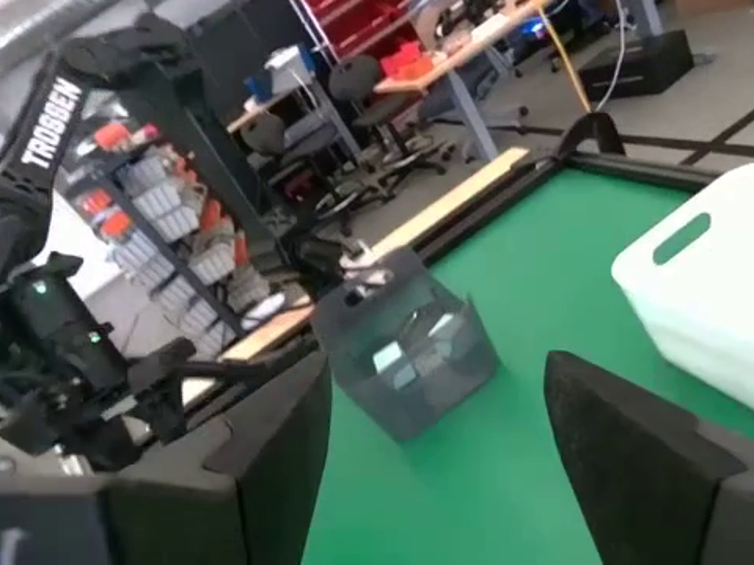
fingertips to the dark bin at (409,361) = 30.9 cm
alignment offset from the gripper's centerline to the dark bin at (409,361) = 0.7 cm to the right, 14.9 cm down
